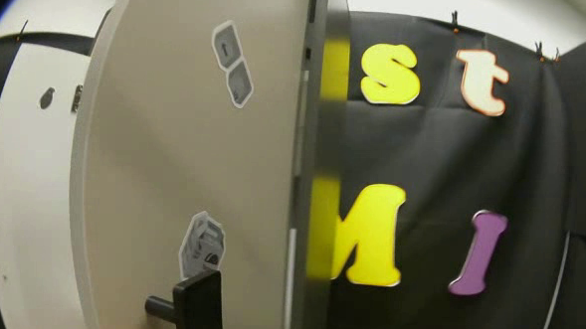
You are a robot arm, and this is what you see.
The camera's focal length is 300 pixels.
Figure out the depth difference between the surface at (551, 247) and the closer surface at (297, 314)
=> 12.6 inches
Could you check which is nearer to the camera, the surface at (306, 115) or the surface at (367, 236)?
=> the surface at (306, 115)
What's the z-distance of the surface at (378, 131) from the camera?
=> 32.4 inches
Camera distance of the surface at (530, 150)?
=> 27.8 inches
Quick one: depth of the surface at (463, 198)?
=> 29.2 inches
Report the point-to-point distance between the surface at (306, 115) and the surface at (530, 150).
=> 31.4 inches
